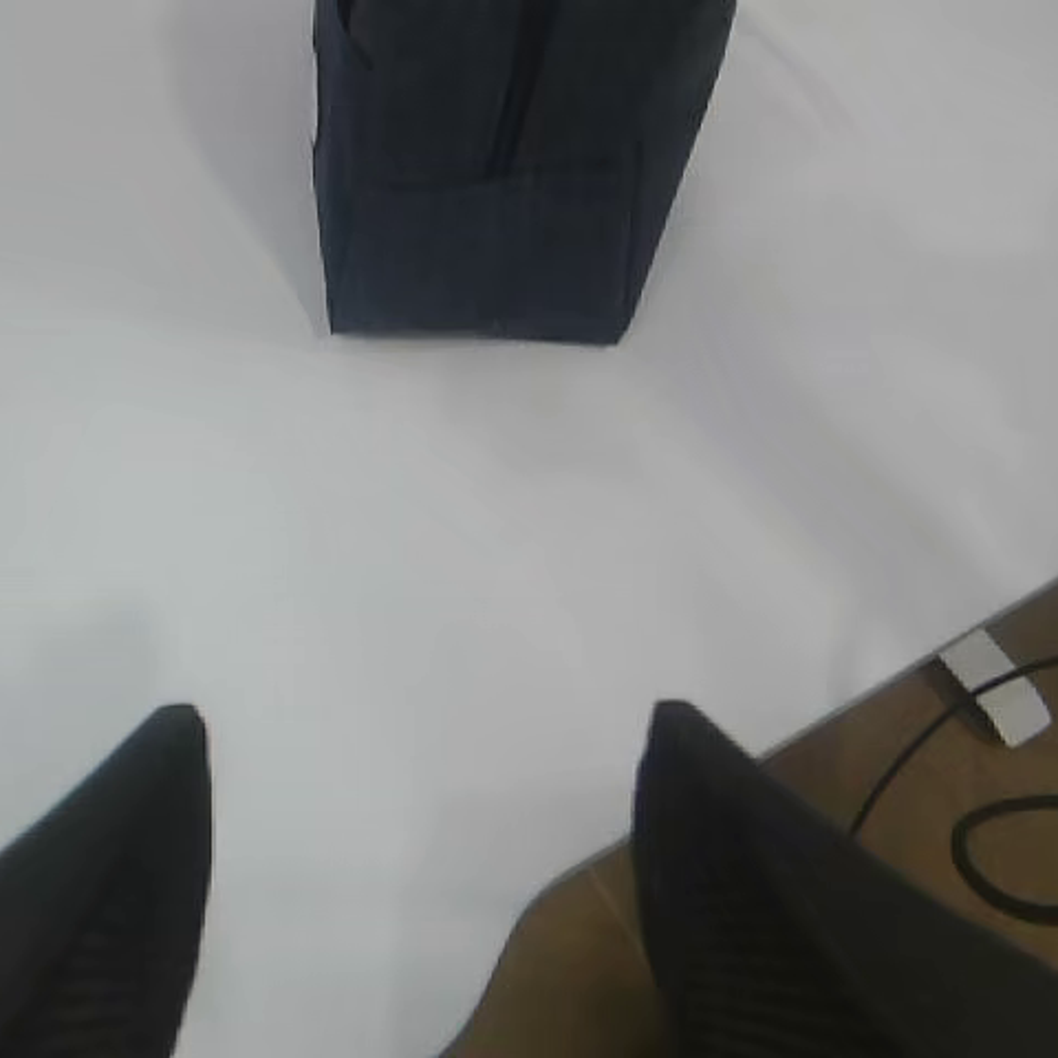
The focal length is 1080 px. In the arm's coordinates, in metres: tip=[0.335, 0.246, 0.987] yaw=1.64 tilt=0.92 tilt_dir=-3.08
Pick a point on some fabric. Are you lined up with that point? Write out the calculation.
Fabric: at (503, 142)
Spot straight below the gripper: (402, 1022)
Gap right in the picture ≈ 0.031 m
Gap up in the picture ≈ 0.253 m
Picture right, in the arm's axes = (cos(yaw), sin(yaw)) = (cos(1.64), sin(1.64)) = (-0.069, 0.998)
Picture up, in the arm's axes = (-sin(yaw), cos(yaw)) = (-0.998, -0.069)
Move = gap right · picture right + gap up · picture up = 0.031 · (-0.069, 0.998) + 0.253 · (-0.998, -0.069) = (-0.255, 0.013) m
Target = tip + move = (0.335, 0.246) + (-0.255, 0.013) = (0.080, 0.259) m
Distance to move = √((-0.255)² + 0.013²) = 0.255 m
Lined up (within 0.02 m)? 0.255 ≥ 0.02, so no
